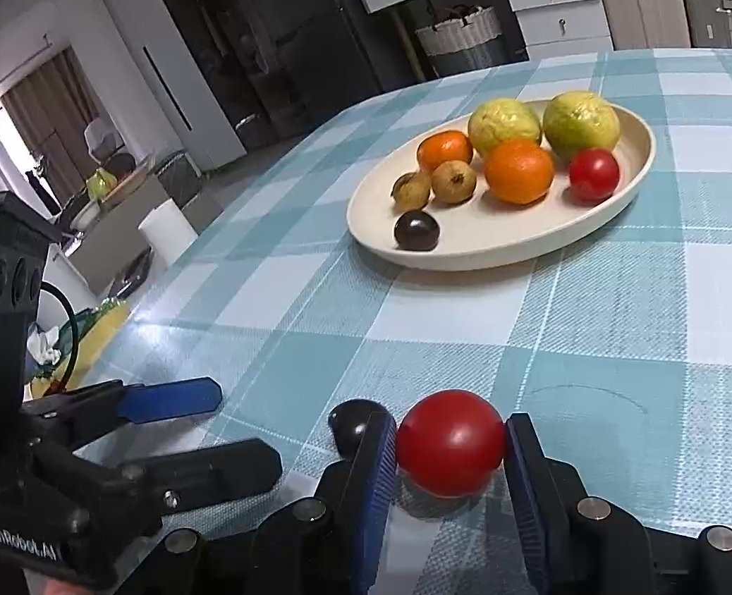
Q1. Is pixel (252,301) more distant from the camera than 10 centimeters? (yes/no)
A1. Yes

Q2. how far away is pixel (678,58) from the camera in this shot
I need it in centimetres.
A2. 34.3 centimeters

Q3. In this picture, how far from the camera is pixel (130,477), in centimetres?
A3. 10.1 centimeters

Q4. Pixel (403,46) is how far from the camera, in centimetres?
A4. 187.0 centimeters

Q5. I want the depth gap: how far behind pixel (398,414) is pixel (666,142), in centimetres?
A5. 5.6 centimeters

Q6. Depth estimate for pixel (527,389), please. I need it in centimetres.
A6. 15.4 centimeters

Q7. How far is pixel (403,46) to pixel (398,414), in centimetres?
A7. 212.8 centimeters

